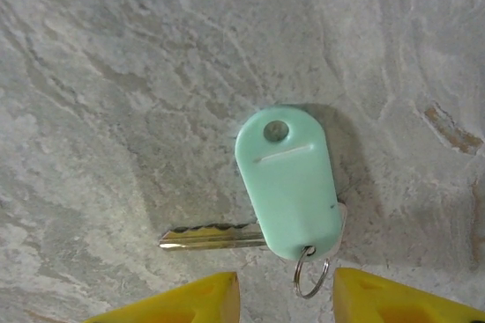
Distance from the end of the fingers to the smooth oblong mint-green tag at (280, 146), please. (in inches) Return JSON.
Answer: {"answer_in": 1.5}
